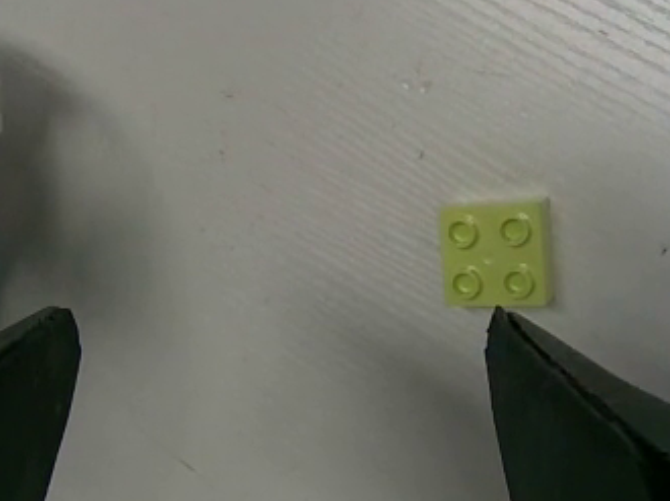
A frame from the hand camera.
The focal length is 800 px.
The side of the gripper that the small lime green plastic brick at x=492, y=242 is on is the right.
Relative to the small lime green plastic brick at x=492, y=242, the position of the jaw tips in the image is lower.
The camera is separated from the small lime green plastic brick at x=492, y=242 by 10 in.
